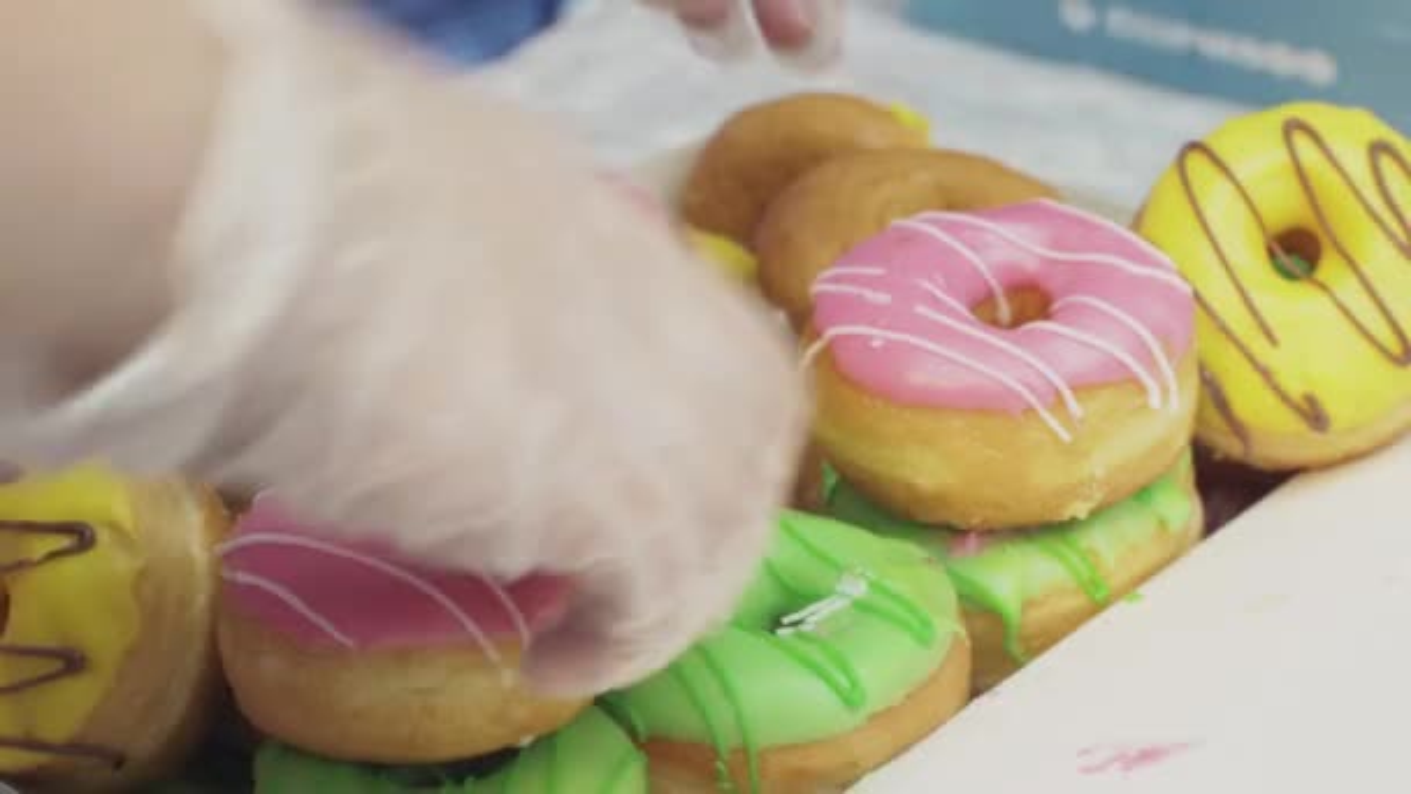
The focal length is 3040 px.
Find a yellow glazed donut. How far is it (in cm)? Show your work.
Location: (1296, 279)
Edge pixels: (1282, 107), (1310, 465)
Apparent size = sqrt((1310 - 1282)^2 + (465 - 107)^2) = 359 px
Real size: about 8.9 cm
Depth = focal length * real size / apparent size = 3040 * 8.9 / 359 = 75.4 cm
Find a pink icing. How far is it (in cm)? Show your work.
Location: (989, 363)
Edge pixels: (818, 307), (1194, 316)
Apparent size = sqrt((1194 - 818)^2 + (316 - 307)^2) = 376 px
Real size: about 8.8 cm
Depth = focal length * real size / apparent size = 3040 * 8.8 / 376 = 71.1 cm
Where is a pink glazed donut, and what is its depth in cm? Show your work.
Location: (1001, 367)
Edge pixels: (815, 372), (1191, 358)
Apparent size = sqrt((1191 - 815)^2 + (372 - 358)^2) = 376 px
Real size: about 8.7 cm
Depth = focal length * real size / apparent size = 3040 * 8.7 / 376 = 70.3 cm
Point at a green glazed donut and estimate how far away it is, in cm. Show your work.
Location: (1043, 560)
Edge pixels: (834, 514), (1200, 532)
Apparent size = sqrt((1200 - 834)^2 + (532 - 514)^2) = 366 px
Real size: about 8.6 cm
Depth = focal length * real size / apparent size = 3040 * 8.6 / 366 = 71.4 cm
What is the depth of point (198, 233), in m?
0.475
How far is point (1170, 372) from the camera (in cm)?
70.7
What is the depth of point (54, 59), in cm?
47.1
